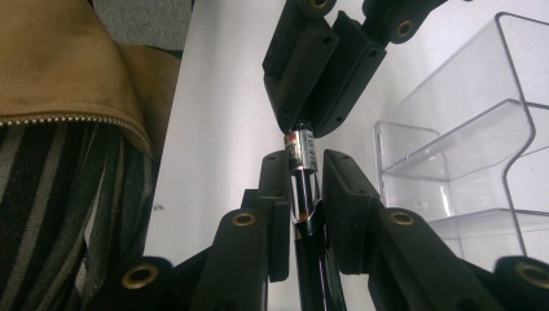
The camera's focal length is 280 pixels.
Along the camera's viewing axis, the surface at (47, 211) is 169 mm out.
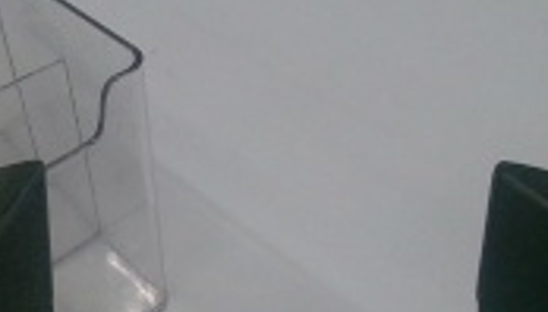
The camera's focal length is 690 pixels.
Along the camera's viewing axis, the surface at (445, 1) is 387 mm out.
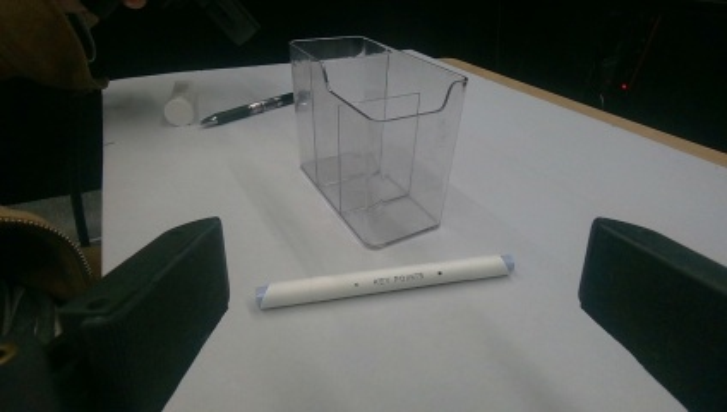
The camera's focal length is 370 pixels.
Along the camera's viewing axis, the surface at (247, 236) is 243 mm out.
